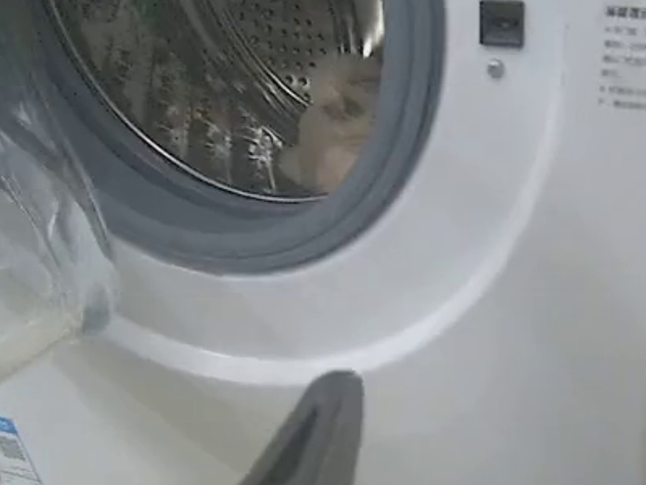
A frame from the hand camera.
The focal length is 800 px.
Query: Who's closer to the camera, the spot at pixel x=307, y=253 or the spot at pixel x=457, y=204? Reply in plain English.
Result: I'd say the spot at pixel x=457, y=204.
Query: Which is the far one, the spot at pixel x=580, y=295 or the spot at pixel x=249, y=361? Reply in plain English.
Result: My answer is the spot at pixel x=249, y=361.
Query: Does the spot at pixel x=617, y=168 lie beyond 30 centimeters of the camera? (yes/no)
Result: yes
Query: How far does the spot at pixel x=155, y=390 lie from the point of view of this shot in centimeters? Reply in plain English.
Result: Estimated at 62.4 centimeters.
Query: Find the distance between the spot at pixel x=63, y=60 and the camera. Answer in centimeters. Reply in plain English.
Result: That's 63.1 centimeters.
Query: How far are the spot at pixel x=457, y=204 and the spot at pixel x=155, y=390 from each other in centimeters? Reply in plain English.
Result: I get 29.5 centimeters.
